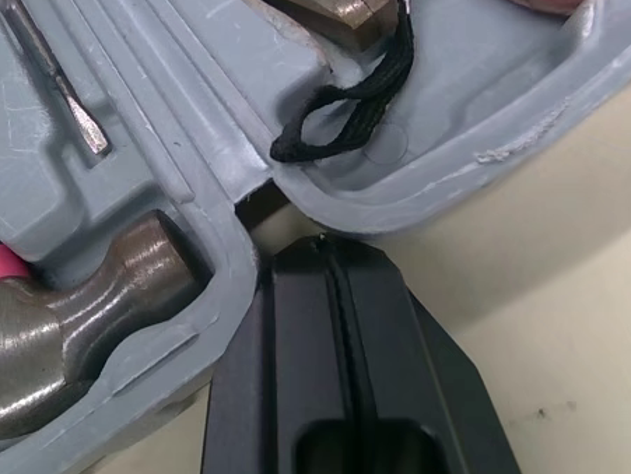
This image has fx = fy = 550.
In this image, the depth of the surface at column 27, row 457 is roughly 9 centimeters.
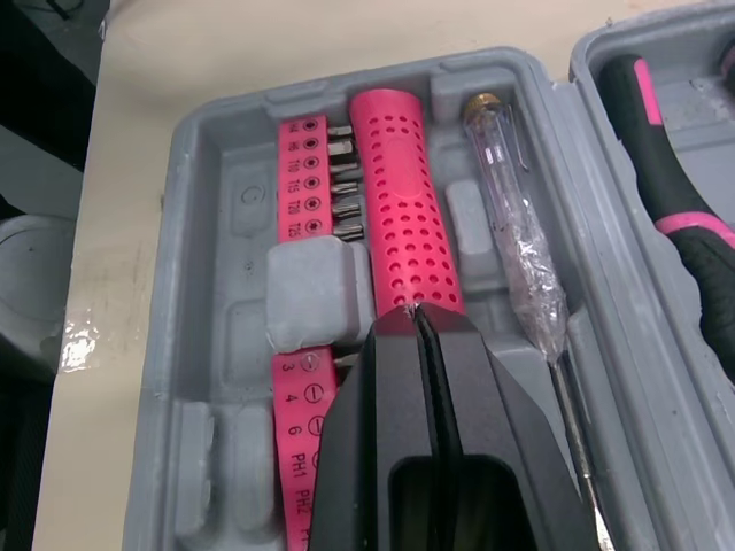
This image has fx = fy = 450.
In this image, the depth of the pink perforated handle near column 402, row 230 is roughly 12 centimeters.
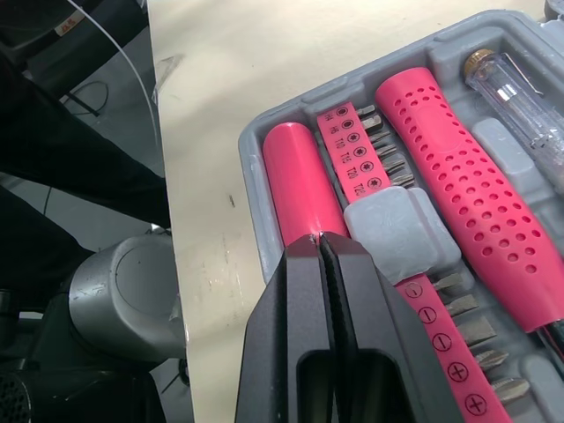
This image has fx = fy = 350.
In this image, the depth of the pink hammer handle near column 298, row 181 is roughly 13 centimeters.
